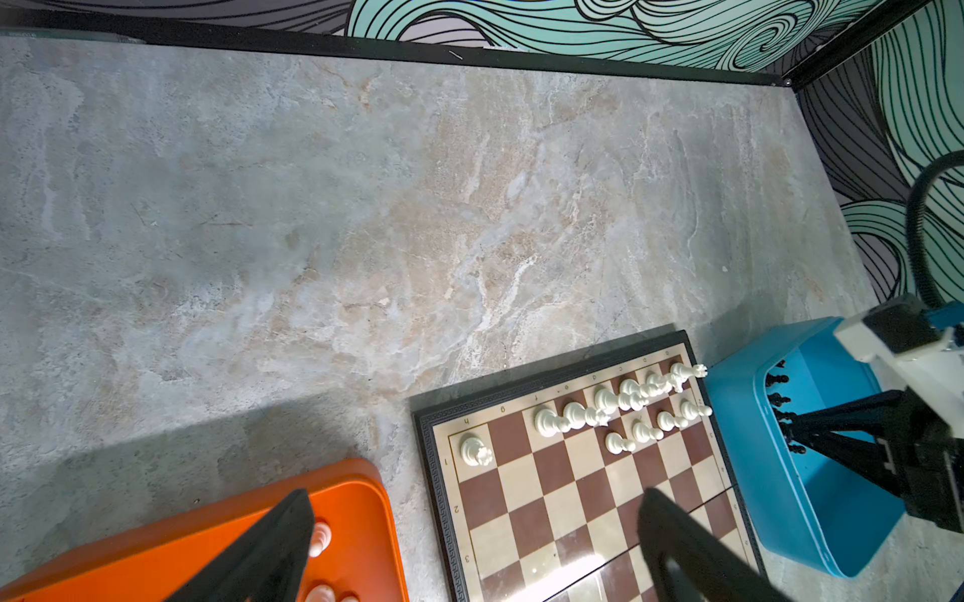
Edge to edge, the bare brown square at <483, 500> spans 3.0 centimetres.
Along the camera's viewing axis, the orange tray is 18.9 centimetres out.
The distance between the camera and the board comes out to 25.7 centimetres.
